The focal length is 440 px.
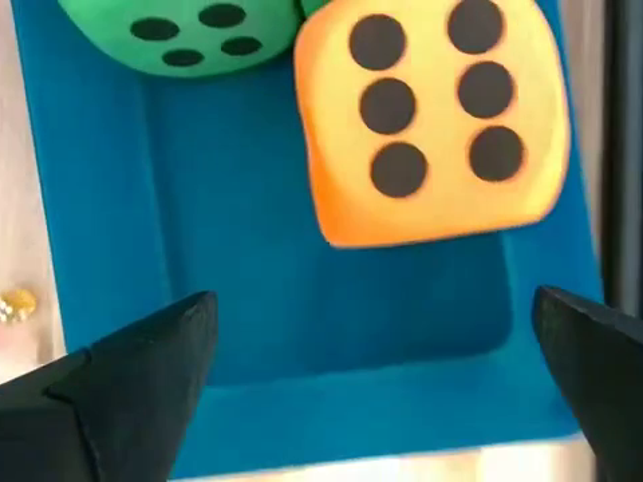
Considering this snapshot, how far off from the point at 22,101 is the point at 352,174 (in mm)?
198

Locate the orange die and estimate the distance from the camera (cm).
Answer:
[434,113], 12.6 cm

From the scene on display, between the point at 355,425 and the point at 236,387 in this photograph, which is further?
the point at 236,387

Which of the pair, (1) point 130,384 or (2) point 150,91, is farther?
(2) point 150,91

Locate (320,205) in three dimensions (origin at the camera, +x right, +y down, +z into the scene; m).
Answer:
(0.000, -0.011, 0.136)

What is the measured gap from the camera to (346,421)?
6.92 inches

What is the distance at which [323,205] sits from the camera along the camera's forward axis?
136 mm

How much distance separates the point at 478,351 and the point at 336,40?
0.505 ft

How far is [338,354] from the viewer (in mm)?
215

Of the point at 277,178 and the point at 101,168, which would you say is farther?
the point at 277,178

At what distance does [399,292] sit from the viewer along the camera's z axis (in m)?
0.210

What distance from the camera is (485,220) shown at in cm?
12.6

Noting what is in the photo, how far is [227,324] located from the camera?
0.221 meters

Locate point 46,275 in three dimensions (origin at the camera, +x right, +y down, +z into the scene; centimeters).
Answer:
(-14.2, 1.8, 23.1)

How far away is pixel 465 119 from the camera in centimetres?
12.5

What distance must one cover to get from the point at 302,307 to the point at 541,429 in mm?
116

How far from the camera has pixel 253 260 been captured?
0.219 meters

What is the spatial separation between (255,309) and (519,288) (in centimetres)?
12.8
